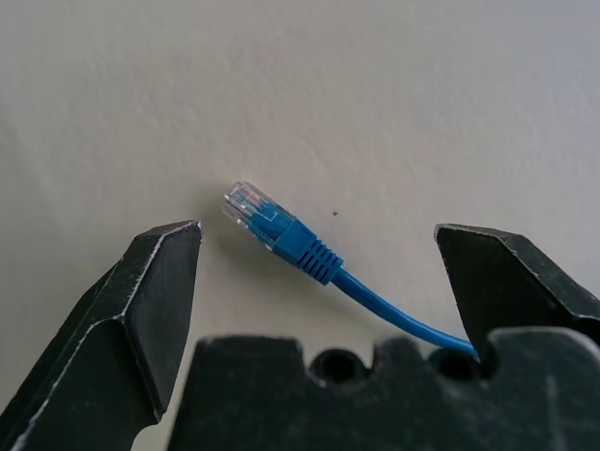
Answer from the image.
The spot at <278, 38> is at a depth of 13.4 cm.
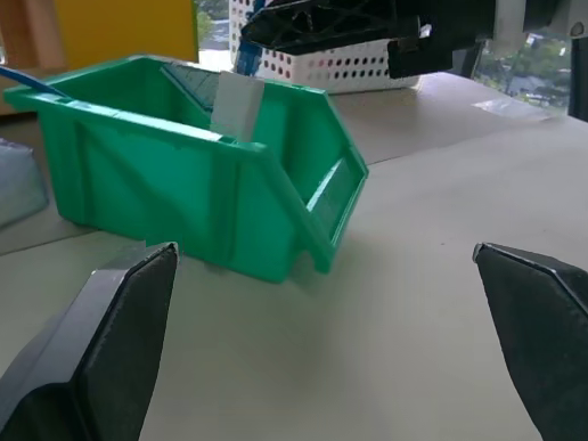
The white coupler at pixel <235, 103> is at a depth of 22.0 cm.
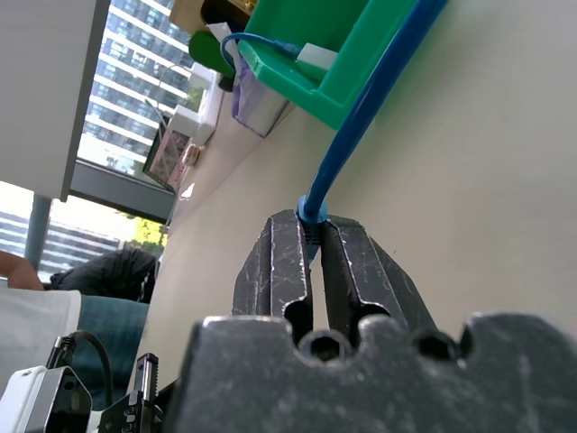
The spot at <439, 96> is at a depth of 19.1 cm.
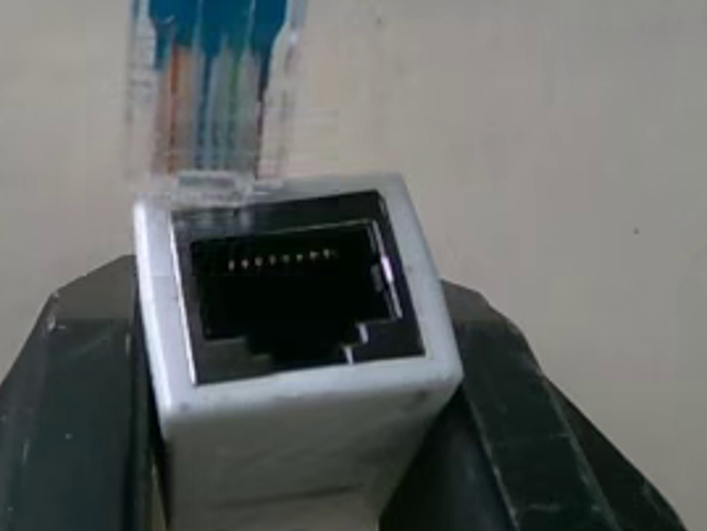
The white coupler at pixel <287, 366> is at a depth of 7.2 cm.
